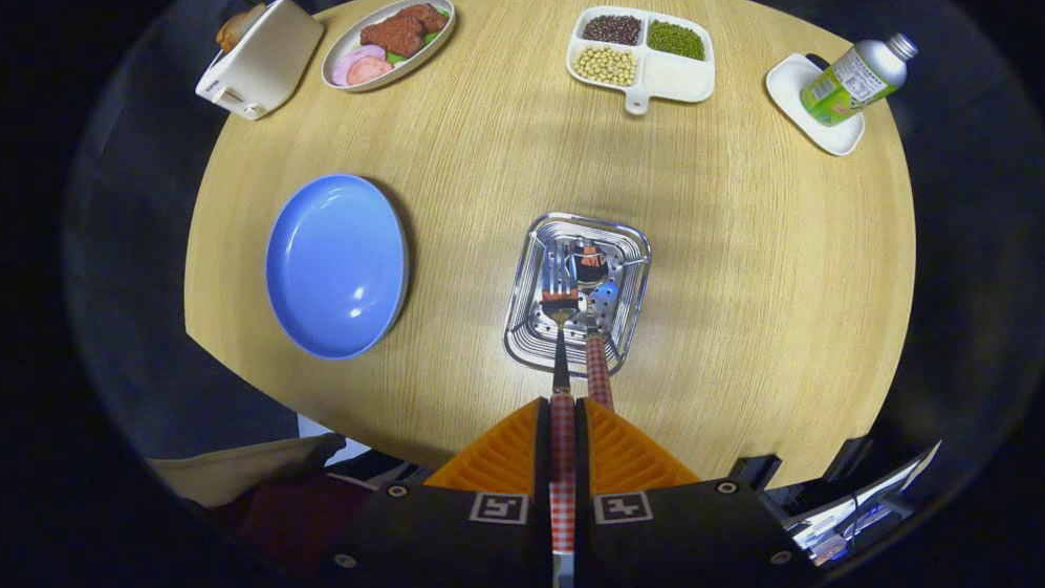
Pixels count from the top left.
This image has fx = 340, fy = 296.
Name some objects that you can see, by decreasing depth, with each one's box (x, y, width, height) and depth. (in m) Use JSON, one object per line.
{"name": "blue oval plate", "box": [266, 174, 141, 186], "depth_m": 0.296}
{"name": "brown fried meat", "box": [360, 13, 66, 45], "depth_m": 0.287}
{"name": "white divided plate", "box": [566, 5, 149, 110], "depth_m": 0.273}
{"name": "white divided plate", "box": [765, 53, 100, 103], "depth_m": 0.267}

